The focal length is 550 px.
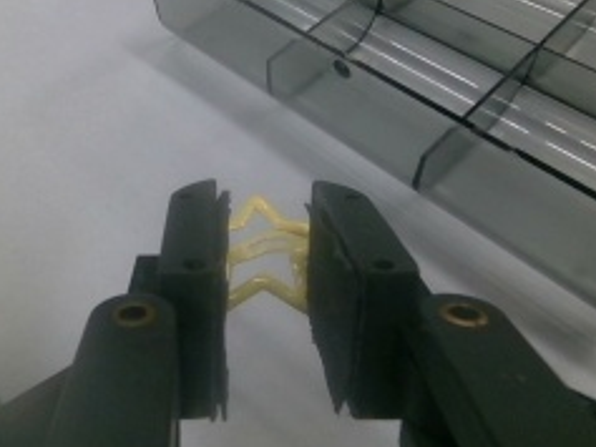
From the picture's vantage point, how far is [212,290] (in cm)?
7.6

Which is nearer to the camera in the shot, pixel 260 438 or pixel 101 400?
pixel 101 400

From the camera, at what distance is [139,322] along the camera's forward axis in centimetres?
6.6

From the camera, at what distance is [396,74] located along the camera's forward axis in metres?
0.204

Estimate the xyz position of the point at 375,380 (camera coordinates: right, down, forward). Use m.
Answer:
(0.011, 0.022, 0.081)

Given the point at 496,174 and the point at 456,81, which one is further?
the point at 456,81

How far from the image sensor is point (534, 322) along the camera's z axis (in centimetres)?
15.7

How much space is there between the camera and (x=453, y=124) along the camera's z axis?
0.460 ft

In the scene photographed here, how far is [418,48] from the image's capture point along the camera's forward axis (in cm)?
20.7

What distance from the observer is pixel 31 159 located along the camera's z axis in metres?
0.184

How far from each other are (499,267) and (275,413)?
0.075 meters

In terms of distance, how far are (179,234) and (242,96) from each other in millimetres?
128

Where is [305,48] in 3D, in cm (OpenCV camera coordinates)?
(0.2, -5.0, 15.7)

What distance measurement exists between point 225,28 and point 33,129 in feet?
0.265

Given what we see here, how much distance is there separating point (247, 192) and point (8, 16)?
150mm

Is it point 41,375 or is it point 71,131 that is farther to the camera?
point 71,131

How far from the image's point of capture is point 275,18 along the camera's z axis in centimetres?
15.8
